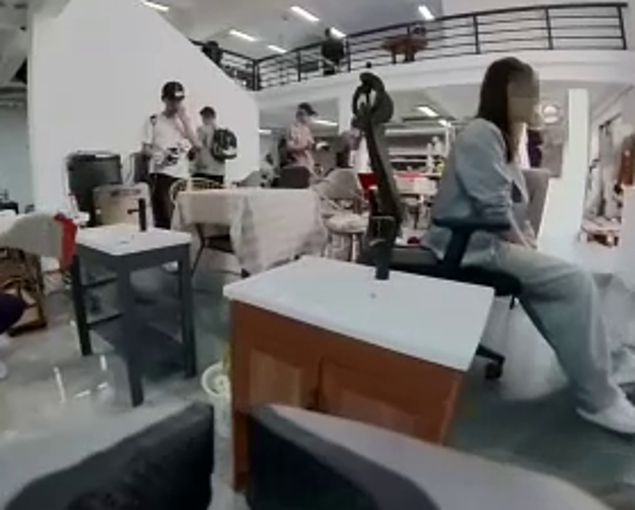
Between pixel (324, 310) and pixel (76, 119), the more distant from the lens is pixel (76, 119).
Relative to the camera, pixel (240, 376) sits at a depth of 0.96 metres.
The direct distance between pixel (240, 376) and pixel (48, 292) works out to 2.84 metres.
